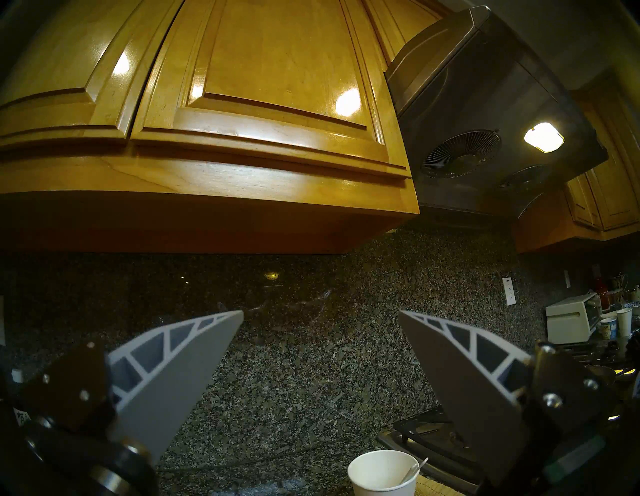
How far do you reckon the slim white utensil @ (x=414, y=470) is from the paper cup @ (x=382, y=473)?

Between the slim white utensil @ (x=414, y=470) and the paper cup @ (x=382, y=473), the distance is 5.8 cm.

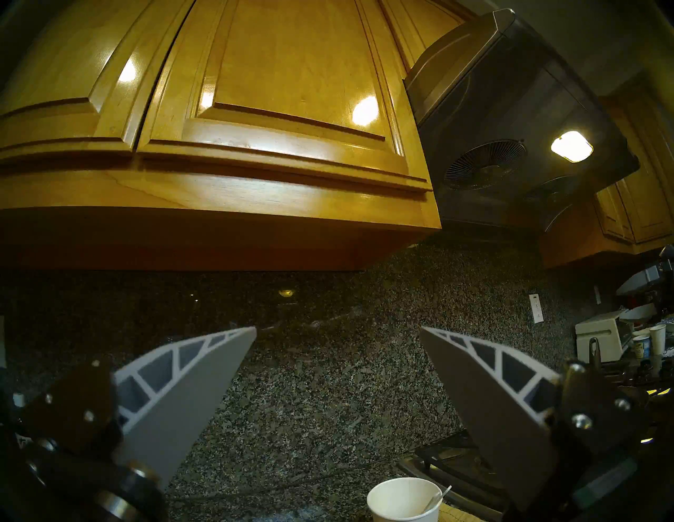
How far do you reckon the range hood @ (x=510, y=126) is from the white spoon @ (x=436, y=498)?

Between the range hood @ (x=510, y=126) and the white spoon @ (x=436, y=498), the distance is 65.0 cm.

